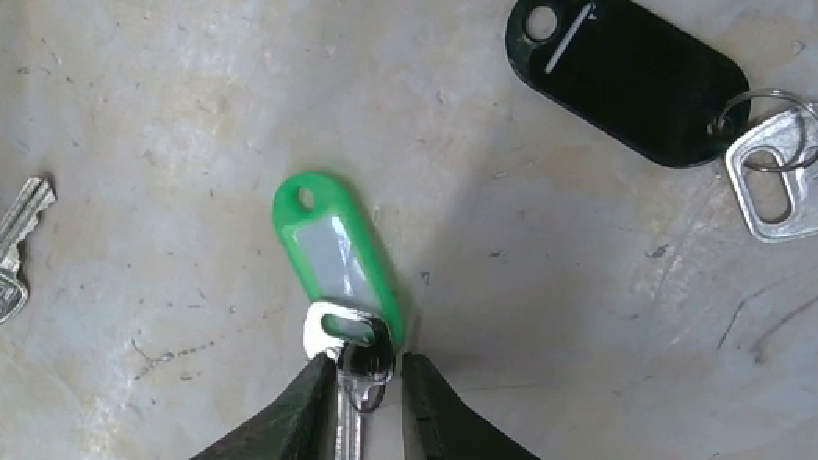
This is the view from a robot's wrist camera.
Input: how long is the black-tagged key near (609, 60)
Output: End to end, the black-tagged key near (609, 60) spans about 4.9 centimeters.
